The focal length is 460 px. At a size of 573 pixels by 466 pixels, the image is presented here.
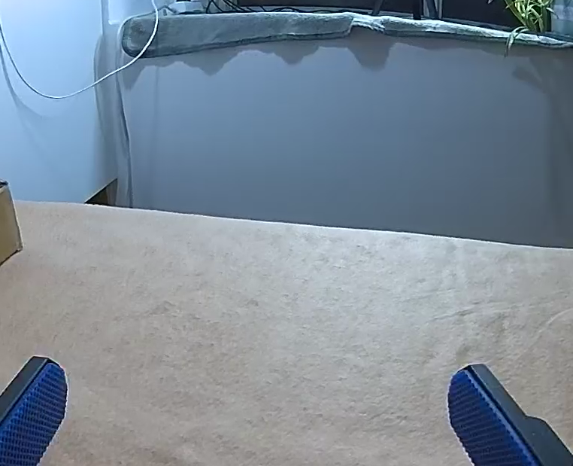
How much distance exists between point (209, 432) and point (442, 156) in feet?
2.28

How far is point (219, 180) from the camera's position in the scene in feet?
2.87

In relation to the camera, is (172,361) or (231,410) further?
(172,361)

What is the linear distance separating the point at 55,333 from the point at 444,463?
25.6 centimetres

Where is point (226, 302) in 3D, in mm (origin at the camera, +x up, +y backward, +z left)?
(-50, -327, 43)

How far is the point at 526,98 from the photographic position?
0.72 m

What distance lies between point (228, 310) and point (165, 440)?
12.0cm

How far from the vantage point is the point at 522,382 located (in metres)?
0.25

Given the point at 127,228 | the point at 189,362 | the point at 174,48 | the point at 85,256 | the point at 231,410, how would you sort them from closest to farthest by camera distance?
the point at 231,410 < the point at 189,362 < the point at 85,256 < the point at 127,228 < the point at 174,48

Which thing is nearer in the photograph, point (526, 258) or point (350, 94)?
point (526, 258)

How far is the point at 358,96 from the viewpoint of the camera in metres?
0.77

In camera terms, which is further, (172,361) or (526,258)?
(526,258)

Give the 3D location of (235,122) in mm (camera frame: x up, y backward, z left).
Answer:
(202, -826, 91)

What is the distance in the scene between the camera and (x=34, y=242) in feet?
1.30

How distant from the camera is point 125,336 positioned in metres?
0.29

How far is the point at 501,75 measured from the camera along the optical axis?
715 millimetres

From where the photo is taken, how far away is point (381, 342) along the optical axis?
291 millimetres

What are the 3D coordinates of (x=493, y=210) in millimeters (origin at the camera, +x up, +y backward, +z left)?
(42, -814, -393)

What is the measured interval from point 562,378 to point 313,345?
168 mm

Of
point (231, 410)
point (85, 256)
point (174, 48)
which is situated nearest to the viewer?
point (231, 410)

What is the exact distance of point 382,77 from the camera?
0.75 m

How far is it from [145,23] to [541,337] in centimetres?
79.3

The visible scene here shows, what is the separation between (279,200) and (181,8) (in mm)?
547
